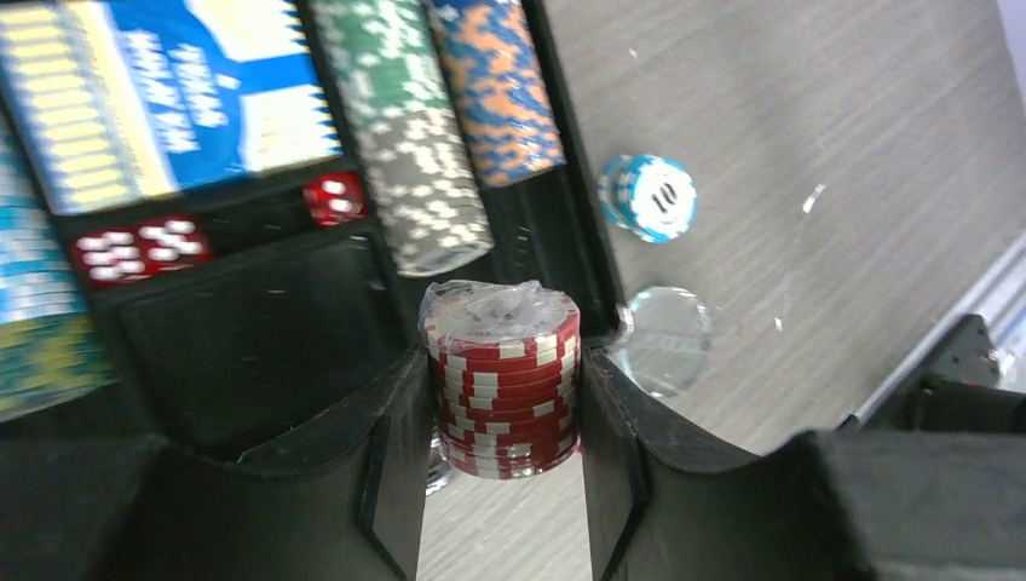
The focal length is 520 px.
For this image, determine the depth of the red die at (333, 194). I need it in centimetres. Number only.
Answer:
20
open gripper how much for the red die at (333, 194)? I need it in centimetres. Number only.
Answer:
2
